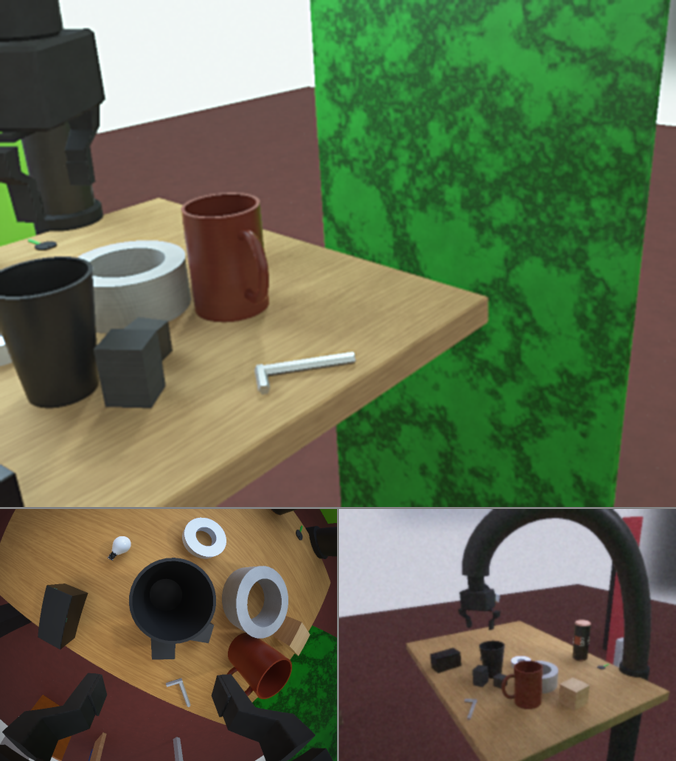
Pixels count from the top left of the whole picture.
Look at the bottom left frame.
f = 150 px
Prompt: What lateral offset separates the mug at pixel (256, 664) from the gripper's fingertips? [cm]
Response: 13.7 cm right

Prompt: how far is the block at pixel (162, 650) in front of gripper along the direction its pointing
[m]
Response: 0.114 m

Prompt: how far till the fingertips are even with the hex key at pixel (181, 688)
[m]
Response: 0.156 m

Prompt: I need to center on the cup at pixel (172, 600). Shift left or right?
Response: right

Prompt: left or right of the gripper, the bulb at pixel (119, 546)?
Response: left

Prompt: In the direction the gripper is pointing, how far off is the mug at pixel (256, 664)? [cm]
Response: 8.6 cm

